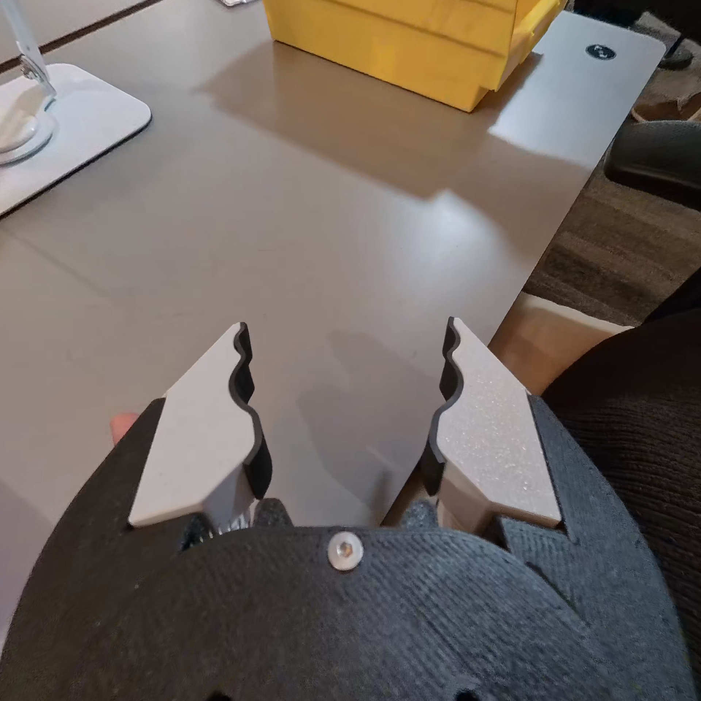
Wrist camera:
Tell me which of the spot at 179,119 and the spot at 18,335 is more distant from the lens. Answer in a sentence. The more distant is the spot at 179,119.
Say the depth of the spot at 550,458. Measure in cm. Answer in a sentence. The camera is 7.0 cm from the spot at 550,458.
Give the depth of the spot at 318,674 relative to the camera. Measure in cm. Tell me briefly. Roughly 3.8 cm from the viewpoint.
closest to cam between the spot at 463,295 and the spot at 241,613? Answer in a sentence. I'd say the spot at 241,613.
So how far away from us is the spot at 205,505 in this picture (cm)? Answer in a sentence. I'd say 6.0 cm.
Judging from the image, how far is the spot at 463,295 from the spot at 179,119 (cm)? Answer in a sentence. It's about 33.2 cm.
